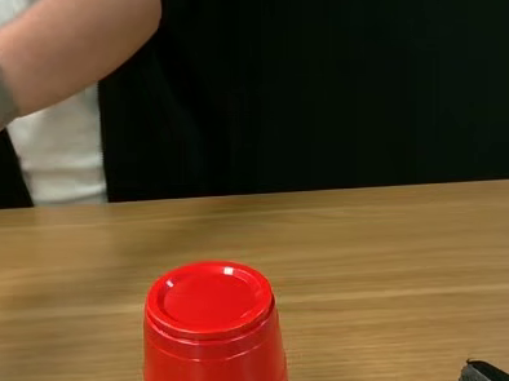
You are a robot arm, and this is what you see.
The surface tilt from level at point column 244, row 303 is 3°.
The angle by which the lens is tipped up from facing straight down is 67°.
